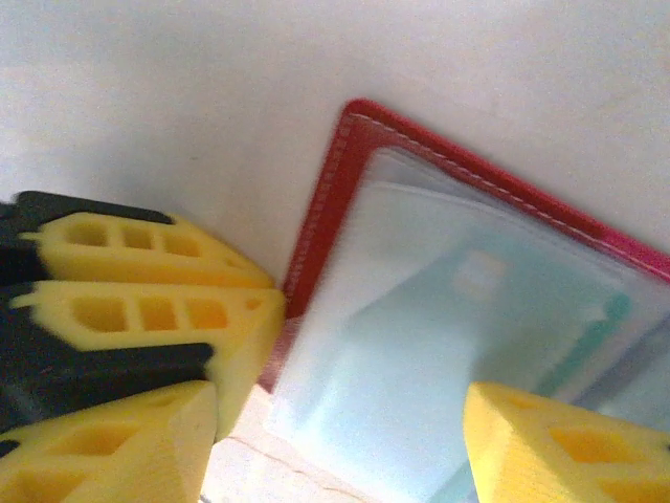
gripper pushed 13 mm where it points... still short of the red cover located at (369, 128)?
Answer: Yes
The gripper needs to line up with the red cover; what side-to-side move does that take? Use a full sentence.
Answer: For the fingers to line up with the red cover, the hand should shift 7 mm right.
Compute the up-down displacement of the red cover from the gripper's pointing axis in the gripper's own frame. Use a full sentence.
Answer: From the hand camera's perspective, the red cover is offset from the gripper centerline by 55 mm up.
